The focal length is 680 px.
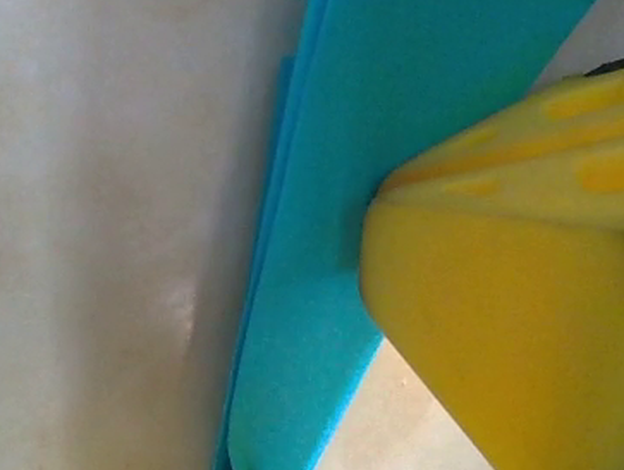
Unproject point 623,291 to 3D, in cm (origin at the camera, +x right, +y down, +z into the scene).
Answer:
(2.4, 0.5, 5.6)

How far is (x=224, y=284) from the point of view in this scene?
0.082 meters

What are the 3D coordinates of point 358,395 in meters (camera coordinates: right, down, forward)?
(0.007, 0.024, 0.101)

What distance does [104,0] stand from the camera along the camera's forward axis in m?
0.065

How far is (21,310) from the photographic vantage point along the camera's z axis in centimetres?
6.8

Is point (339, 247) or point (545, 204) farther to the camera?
point (339, 247)

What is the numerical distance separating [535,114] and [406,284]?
0.031m

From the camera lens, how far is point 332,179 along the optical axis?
0.082 meters

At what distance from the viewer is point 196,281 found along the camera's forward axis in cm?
8.0

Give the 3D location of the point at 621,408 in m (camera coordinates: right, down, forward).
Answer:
(0.026, 0.014, 0.058)

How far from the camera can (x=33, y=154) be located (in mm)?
65

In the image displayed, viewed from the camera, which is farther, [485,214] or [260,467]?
[260,467]

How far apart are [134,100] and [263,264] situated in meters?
0.025

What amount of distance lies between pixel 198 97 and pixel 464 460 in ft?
0.271

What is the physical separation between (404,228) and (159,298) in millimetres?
29

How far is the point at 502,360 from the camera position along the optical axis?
0.220 ft

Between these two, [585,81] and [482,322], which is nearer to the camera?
[482,322]

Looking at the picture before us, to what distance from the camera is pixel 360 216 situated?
8.6cm

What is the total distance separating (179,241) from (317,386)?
30mm

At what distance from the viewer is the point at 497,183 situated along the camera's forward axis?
72 mm

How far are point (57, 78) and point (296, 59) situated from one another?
0.027m
